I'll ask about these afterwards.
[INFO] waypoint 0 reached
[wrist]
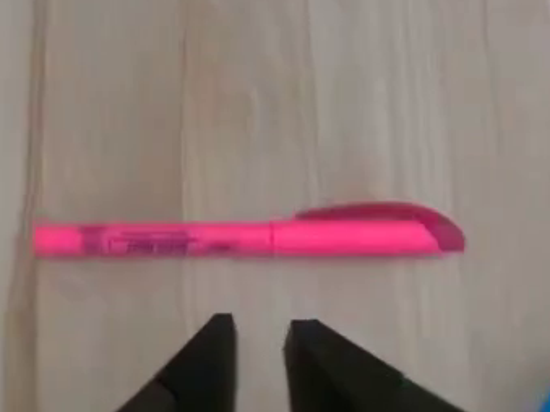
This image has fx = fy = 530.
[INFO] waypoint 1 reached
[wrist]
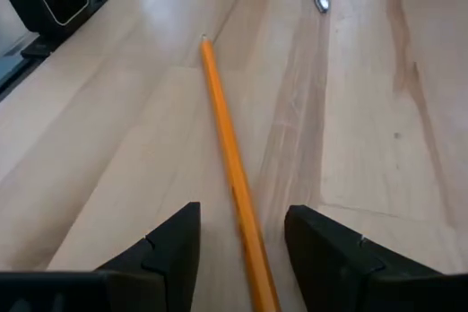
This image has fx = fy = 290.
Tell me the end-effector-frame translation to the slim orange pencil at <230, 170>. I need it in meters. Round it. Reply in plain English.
Should be 0.00 meters to the left, 0.01 meters up and 0.02 meters forward.
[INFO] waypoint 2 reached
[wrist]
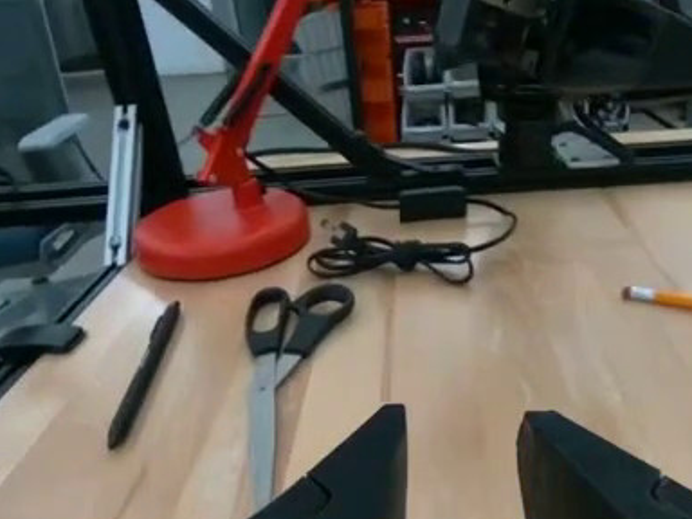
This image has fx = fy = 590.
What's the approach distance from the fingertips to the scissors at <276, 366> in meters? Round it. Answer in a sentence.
That'd be 0.21 meters.
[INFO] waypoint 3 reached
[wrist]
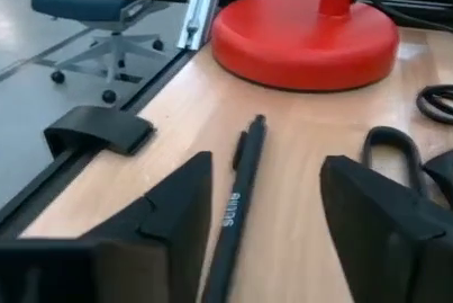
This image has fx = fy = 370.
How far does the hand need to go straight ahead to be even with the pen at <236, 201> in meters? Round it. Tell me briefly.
Around 0.04 meters to go.
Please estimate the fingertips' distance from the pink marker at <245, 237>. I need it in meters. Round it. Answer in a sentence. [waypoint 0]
I estimate 0.07 meters.
